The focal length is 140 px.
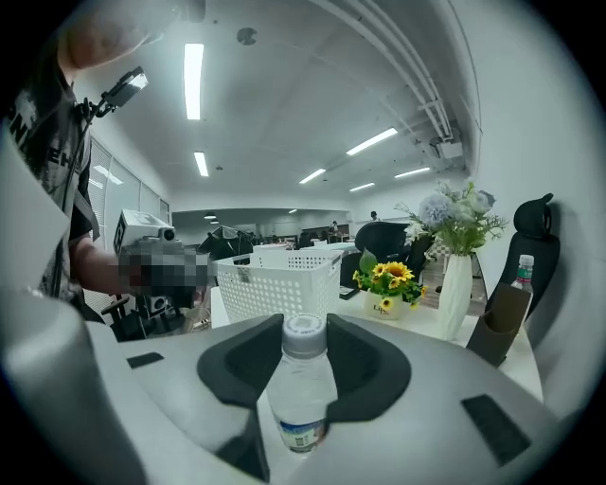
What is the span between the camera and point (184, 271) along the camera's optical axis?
128 millimetres

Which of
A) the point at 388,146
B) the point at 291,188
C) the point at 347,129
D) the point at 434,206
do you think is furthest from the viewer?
the point at 291,188

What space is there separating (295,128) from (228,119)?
159.1 cm

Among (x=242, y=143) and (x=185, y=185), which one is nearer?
(x=242, y=143)

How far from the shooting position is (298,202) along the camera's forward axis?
600.6 cm

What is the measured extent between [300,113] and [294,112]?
127 mm

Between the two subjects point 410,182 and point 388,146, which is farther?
point 410,182

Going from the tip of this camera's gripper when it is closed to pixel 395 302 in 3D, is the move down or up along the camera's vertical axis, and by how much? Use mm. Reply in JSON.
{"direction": "down", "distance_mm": 123}

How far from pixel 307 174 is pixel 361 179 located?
250.6 centimetres

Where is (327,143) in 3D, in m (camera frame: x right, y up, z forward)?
(0.673, 2.914, 3.673)

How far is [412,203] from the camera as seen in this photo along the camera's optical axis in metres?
4.757

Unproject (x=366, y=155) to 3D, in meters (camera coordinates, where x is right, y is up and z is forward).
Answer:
(2.126, 2.961, 4.194)

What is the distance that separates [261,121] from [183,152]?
94.68 inches

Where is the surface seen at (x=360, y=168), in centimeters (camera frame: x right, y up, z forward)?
(222.3, 297.5, 509.2)

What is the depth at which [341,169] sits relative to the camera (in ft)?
17.023

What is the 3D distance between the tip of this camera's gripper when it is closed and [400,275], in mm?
409

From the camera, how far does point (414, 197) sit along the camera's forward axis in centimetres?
465.6

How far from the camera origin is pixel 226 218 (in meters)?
5.195

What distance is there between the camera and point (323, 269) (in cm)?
27.8

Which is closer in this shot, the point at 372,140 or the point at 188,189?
the point at 372,140

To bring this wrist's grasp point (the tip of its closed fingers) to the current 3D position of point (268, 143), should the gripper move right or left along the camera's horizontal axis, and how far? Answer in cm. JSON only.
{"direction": "left", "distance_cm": 98.9}

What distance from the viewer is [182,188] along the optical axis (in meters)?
3.815

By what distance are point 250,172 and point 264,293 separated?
570.3cm

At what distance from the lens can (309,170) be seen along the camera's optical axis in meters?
5.349

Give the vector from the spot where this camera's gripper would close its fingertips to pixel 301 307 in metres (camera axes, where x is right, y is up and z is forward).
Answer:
(0.002, -0.072, 0.159)

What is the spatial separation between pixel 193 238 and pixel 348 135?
6303 millimetres

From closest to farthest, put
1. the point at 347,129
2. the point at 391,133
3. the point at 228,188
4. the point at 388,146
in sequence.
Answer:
the point at 391,133, the point at 347,129, the point at 388,146, the point at 228,188
